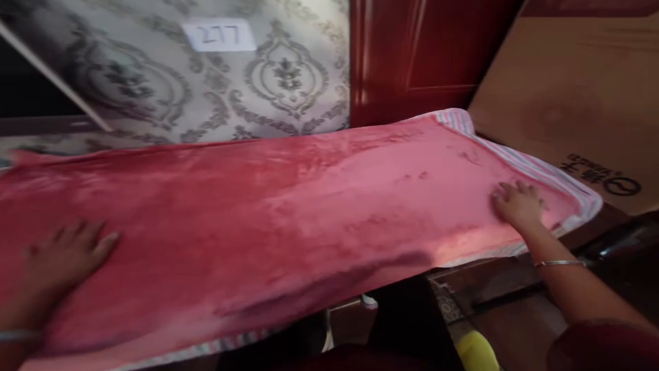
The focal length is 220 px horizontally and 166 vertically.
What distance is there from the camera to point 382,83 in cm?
63.8

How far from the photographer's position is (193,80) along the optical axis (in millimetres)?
586

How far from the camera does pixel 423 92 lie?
69.3cm

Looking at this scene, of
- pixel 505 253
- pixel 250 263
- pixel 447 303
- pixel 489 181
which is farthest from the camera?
pixel 447 303

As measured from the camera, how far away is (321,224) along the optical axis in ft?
1.44

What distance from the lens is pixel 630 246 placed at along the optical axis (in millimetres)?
673

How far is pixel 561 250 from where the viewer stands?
32.0 cm

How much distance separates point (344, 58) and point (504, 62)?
0.47 meters

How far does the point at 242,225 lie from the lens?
1.488ft

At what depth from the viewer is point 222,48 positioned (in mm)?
526

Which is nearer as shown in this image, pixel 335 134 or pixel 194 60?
pixel 194 60

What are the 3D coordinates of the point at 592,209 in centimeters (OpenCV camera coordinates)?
(65.3, 7.9, 48.2)

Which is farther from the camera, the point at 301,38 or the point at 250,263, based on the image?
the point at 301,38

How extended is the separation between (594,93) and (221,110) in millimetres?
917

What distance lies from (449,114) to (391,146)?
1.240 ft

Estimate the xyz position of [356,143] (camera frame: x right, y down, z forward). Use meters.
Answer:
(0.086, -0.170, 0.673)

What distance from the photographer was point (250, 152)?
647 millimetres

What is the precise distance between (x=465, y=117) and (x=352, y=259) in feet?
2.60

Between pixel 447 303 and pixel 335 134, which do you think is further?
pixel 447 303

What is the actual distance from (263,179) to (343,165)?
200 mm

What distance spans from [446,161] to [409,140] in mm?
161

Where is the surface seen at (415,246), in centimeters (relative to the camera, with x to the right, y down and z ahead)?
(15.3, 13.9, 38.6)

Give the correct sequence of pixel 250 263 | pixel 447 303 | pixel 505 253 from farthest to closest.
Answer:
1. pixel 447 303
2. pixel 505 253
3. pixel 250 263
